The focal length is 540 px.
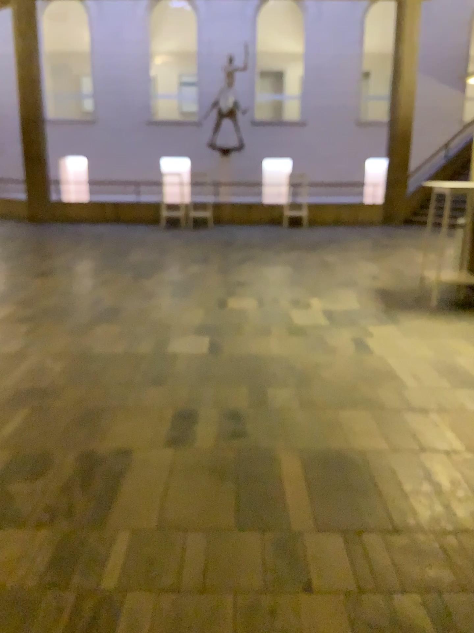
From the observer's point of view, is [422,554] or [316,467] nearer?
[422,554]

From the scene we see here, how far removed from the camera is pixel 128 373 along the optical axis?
3580mm

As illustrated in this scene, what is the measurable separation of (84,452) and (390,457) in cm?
148

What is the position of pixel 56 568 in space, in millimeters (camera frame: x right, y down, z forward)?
(-619, 893, 1853)

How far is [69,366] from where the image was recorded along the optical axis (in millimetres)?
3697

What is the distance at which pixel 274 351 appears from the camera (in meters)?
4.03

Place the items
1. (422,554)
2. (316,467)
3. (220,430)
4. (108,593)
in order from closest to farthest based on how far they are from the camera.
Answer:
(108,593), (422,554), (316,467), (220,430)

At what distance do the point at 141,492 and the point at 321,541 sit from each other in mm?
784

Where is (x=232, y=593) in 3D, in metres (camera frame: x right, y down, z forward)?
(-0.01, 0.93, 1.75)

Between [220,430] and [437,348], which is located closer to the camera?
[220,430]

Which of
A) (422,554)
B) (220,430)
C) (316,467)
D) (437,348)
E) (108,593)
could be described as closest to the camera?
(108,593)

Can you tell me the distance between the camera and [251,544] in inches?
78.1

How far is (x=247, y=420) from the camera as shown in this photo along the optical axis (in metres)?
2.95

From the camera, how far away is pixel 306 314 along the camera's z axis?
4.95 m

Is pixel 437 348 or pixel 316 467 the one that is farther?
pixel 437 348

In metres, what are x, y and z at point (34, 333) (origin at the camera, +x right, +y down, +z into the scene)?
(-1.64, 0.20, 4.36)

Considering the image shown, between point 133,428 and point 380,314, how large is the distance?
2.91m

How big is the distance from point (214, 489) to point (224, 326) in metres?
2.38

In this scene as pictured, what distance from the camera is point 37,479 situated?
7.79 feet

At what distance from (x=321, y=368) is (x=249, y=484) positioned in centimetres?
150

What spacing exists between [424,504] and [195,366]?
1.90m

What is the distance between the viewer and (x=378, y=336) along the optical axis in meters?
4.38

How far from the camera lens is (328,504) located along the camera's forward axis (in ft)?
7.29
